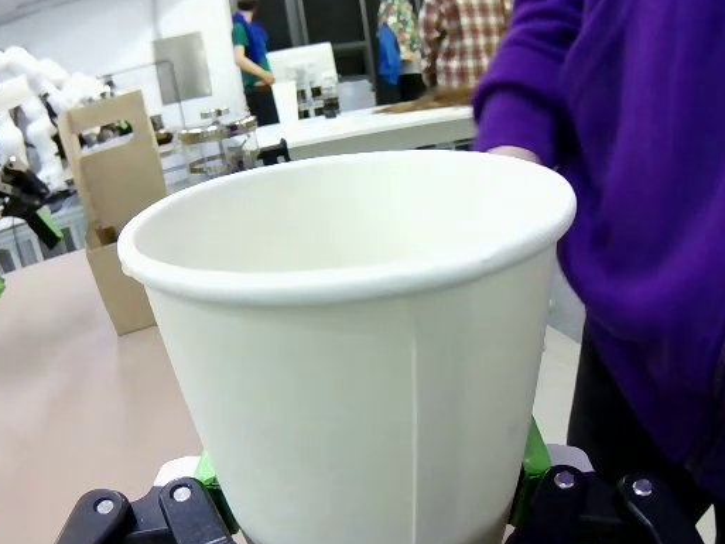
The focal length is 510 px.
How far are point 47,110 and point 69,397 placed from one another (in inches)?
102.95

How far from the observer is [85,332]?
0.481 m

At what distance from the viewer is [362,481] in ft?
0.253

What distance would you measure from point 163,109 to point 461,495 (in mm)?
6453

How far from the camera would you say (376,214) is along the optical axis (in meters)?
0.138

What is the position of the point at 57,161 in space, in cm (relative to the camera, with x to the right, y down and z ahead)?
(-170.8, -62.7, 249.4)

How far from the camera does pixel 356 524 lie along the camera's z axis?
82mm

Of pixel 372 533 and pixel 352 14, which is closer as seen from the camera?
pixel 372 533

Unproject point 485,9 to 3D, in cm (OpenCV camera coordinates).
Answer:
(58.0, -122.2, 213.8)

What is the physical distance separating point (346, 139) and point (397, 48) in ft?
10.195

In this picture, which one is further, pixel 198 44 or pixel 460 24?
pixel 198 44

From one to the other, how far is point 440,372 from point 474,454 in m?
0.021

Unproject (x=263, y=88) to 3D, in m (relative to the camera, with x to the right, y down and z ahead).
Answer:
(-0.828, -1.558, 4.120)

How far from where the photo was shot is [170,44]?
5487 mm

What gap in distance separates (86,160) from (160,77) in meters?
5.972

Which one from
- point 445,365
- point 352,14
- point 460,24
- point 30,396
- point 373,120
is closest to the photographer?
point 445,365

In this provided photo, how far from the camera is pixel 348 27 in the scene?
614.5cm

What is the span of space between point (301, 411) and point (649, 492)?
0.076 metres

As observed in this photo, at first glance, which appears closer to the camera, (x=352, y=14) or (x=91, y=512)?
(x=91, y=512)

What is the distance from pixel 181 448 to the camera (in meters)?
0.302

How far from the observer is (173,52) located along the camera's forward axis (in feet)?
18.165

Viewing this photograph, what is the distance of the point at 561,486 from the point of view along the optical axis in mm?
97

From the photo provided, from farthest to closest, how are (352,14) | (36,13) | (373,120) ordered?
1. (352,14)
2. (36,13)
3. (373,120)
